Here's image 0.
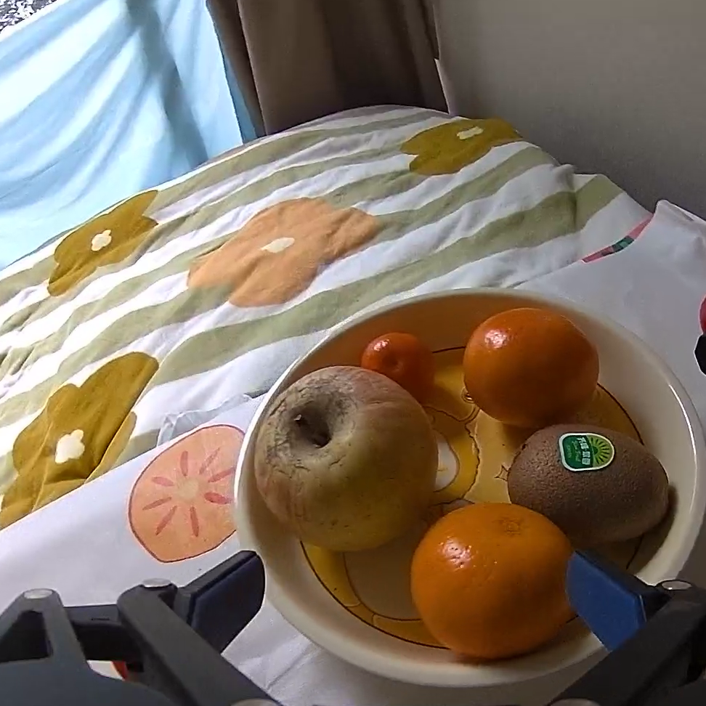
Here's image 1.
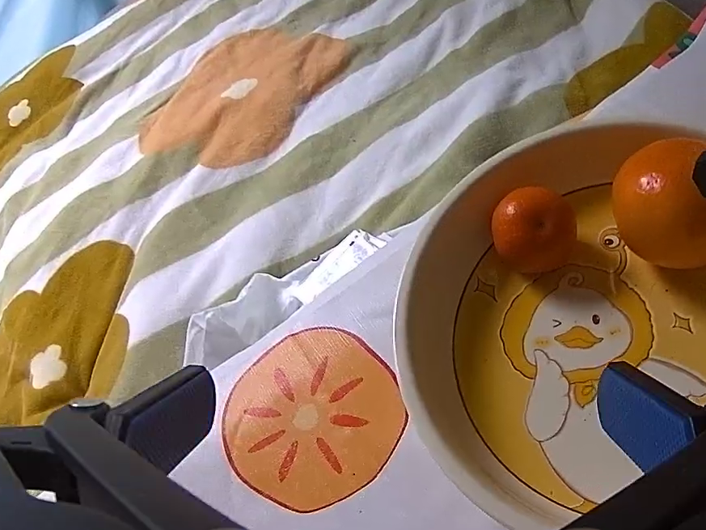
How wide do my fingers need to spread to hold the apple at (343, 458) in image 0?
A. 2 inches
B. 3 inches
B.
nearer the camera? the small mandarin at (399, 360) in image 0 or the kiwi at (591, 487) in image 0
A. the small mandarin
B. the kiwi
B.
